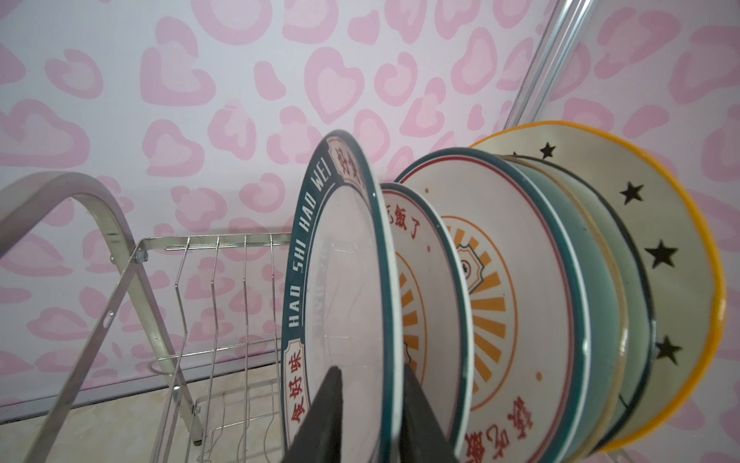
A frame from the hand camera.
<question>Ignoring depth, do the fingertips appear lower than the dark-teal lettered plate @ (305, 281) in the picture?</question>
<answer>yes</answer>
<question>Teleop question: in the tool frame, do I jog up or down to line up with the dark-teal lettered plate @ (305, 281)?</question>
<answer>down</answer>
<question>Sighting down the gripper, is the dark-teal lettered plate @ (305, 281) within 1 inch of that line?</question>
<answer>no</answer>
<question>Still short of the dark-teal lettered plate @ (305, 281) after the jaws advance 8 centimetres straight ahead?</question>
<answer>yes</answer>
